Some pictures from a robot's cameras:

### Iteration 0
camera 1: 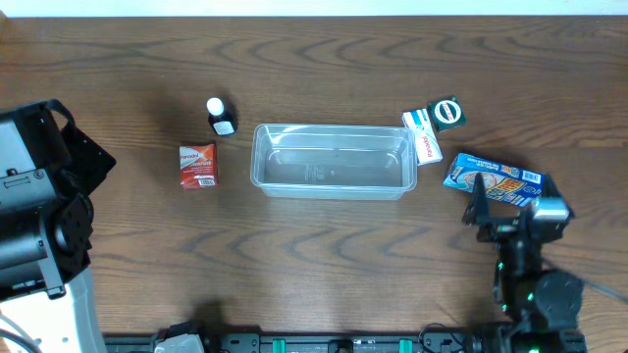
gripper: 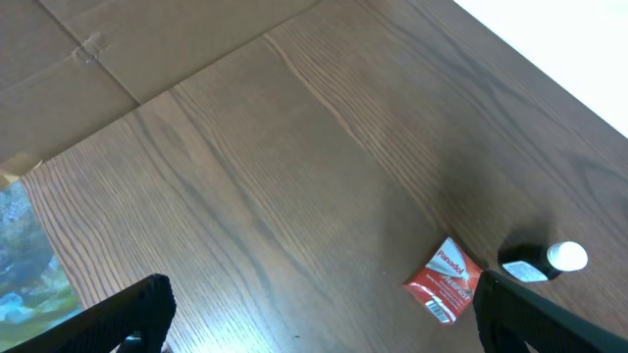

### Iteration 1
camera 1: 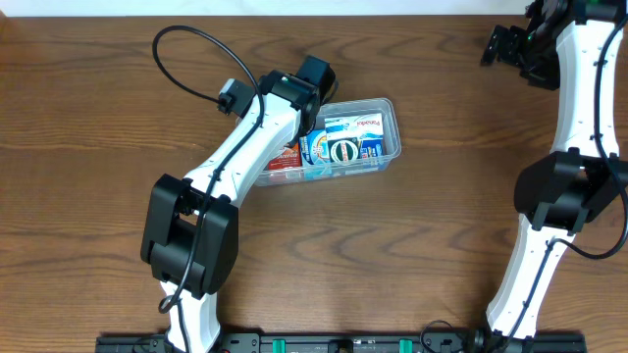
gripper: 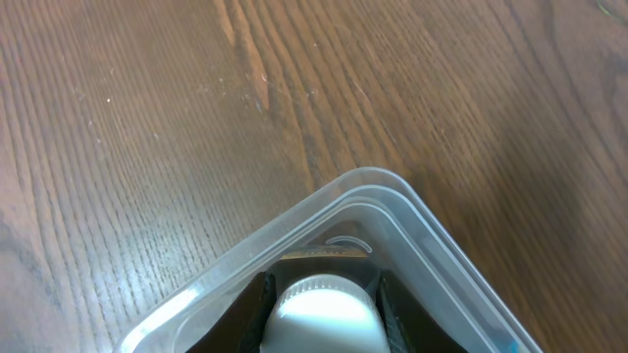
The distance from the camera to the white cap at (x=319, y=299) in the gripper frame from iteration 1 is 7.5 centimetres.
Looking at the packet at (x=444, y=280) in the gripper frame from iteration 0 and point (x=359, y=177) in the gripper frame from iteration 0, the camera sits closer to the packet at (x=444, y=280) in the gripper frame from iteration 0.
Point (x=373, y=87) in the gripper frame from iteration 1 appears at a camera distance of 23.9 centimetres.
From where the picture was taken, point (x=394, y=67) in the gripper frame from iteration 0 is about 56.2 centimetres away.
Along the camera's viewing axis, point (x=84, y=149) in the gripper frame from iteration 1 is 23.0 centimetres out.
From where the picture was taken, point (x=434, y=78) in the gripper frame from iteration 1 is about 24.1 centimetres away.
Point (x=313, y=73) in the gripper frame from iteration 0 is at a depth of 55.6 centimetres.
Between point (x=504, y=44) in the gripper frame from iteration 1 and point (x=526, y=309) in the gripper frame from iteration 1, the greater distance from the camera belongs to point (x=504, y=44) in the gripper frame from iteration 1.
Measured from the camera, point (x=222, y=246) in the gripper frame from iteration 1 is 21.6 centimetres away.
